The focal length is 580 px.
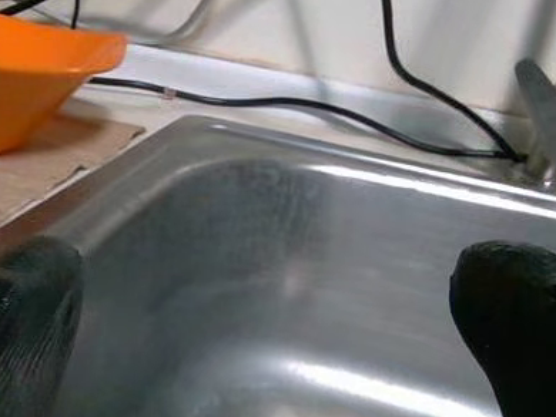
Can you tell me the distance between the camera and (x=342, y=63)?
0.488 meters

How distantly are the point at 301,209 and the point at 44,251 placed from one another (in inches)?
12.63

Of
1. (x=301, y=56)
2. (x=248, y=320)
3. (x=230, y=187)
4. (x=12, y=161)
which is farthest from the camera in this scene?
(x=301, y=56)

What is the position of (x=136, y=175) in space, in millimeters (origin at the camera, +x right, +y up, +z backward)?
(-79, 18, -313)

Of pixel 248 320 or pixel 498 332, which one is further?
pixel 248 320

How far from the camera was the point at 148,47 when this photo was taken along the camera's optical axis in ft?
1.649

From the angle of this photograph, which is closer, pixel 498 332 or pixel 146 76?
pixel 498 332

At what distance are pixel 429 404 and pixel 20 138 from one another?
1.122 feet

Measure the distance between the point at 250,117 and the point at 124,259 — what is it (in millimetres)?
237

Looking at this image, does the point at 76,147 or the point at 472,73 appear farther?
the point at 472,73

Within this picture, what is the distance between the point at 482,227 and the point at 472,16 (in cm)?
17.2

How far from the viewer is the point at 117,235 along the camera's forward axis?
0.258 metres

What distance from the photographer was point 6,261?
3.09 inches

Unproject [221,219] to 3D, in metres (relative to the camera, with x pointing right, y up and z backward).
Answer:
(-0.037, -0.008, -0.369)

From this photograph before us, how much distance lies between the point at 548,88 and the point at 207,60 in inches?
10.47

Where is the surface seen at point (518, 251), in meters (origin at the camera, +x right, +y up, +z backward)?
(0.037, -0.007, -0.092)

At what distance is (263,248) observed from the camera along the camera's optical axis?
401mm

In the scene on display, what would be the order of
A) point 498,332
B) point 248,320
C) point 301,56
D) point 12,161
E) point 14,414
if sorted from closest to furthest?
point 14,414 < point 498,332 < point 12,161 < point 248,320 < point 301,56

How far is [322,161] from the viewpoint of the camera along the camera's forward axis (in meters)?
0.402

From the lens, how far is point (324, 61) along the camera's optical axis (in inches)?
19.28

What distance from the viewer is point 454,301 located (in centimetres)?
10.3

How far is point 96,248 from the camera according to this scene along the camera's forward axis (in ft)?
0.779

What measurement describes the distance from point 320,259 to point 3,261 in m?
0.348
